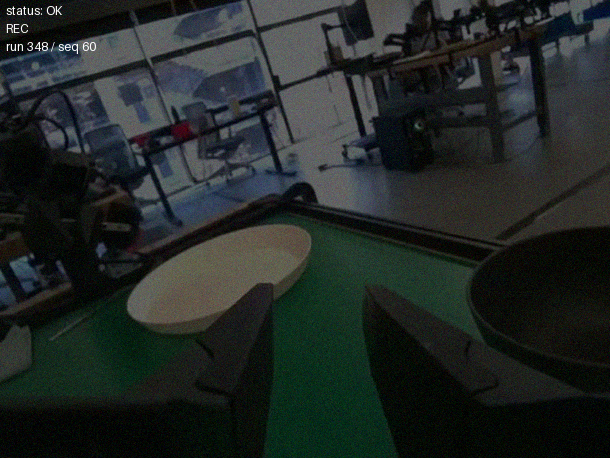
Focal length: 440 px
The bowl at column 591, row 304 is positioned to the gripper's right.
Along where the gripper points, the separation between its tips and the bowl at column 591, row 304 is 17.2 cm.
